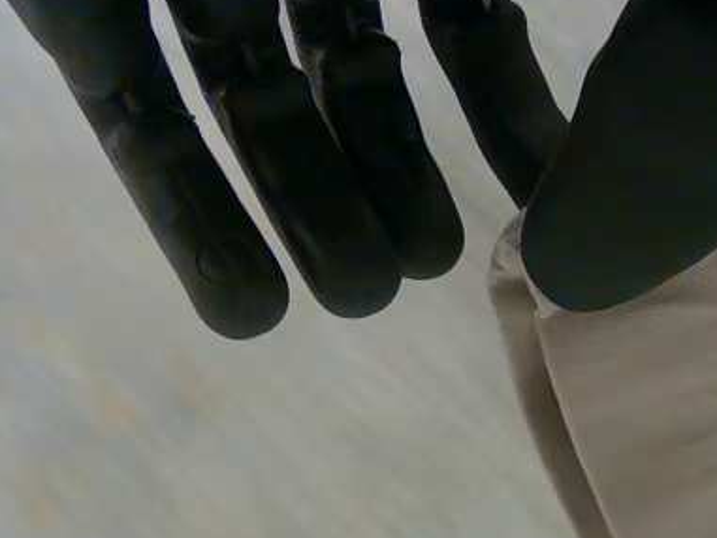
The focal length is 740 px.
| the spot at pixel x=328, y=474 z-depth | 58 cm |
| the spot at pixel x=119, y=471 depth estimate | 58 cm |
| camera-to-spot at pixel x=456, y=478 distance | 57 cm |
